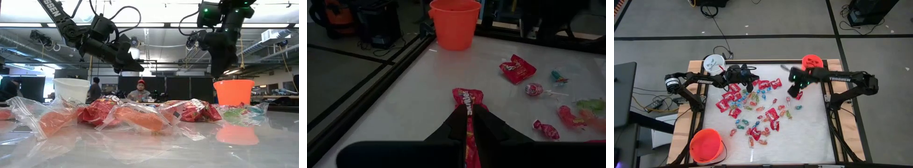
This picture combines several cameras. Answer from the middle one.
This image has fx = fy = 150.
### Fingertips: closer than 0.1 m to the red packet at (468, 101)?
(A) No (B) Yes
A

